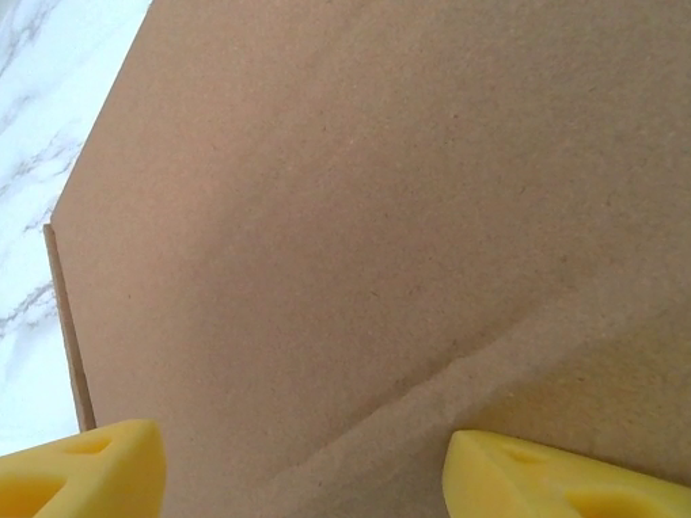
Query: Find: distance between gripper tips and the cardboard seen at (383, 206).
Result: 0.050 m.
